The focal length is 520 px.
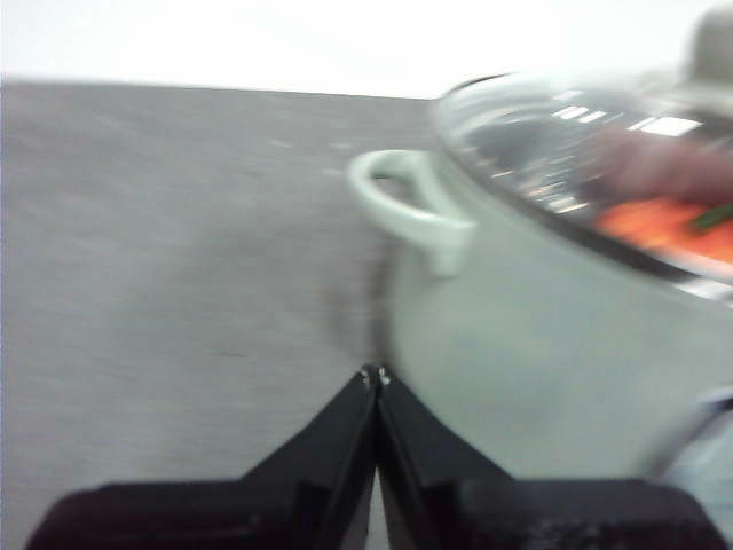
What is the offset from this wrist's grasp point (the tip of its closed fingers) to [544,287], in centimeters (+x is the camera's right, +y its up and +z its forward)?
(5.7, 2.3, 4.2)

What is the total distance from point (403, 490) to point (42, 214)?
401 millimetres

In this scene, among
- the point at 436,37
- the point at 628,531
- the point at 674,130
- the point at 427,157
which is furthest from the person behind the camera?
the point at 436,37

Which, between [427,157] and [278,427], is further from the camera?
[278,427]

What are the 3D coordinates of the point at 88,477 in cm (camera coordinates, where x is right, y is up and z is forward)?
(-12.3, -8.6, 22.4)

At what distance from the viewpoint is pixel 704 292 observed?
0.15m

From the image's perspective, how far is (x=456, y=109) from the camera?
0.892 feet

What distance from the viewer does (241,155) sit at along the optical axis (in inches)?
20.53

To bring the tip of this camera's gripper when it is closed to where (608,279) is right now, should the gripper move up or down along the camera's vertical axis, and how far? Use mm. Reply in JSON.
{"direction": "up", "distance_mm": 26}

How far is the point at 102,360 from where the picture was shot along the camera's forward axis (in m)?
0.28

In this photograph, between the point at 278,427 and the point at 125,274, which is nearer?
the point at 278,427

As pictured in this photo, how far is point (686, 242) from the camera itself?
0.812 feet

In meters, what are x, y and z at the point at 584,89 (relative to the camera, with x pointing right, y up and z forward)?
(0.130, 0.116, 0.325)

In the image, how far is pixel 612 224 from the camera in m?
0.26

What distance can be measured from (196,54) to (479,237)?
618mm

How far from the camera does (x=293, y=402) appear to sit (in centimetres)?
27.1

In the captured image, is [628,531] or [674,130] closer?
[628,531]

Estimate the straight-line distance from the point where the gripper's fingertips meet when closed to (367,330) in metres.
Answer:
0.19

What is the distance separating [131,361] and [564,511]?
0.27 m

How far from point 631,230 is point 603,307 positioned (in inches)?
4.19

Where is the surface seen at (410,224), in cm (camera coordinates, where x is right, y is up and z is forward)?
(1.3, 1.9, 19.5)

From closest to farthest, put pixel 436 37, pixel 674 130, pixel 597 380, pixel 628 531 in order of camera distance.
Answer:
pixel 628 531 → pixel 597 380 → pixel 674 130 → pixel 436 37

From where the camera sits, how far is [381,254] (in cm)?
39.8

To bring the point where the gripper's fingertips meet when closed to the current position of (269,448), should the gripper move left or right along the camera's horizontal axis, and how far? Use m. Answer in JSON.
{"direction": "left", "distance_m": 0.050}

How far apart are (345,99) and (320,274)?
428 millimetres

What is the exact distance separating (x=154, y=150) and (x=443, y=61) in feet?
1.47

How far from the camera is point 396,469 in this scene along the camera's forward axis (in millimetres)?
91
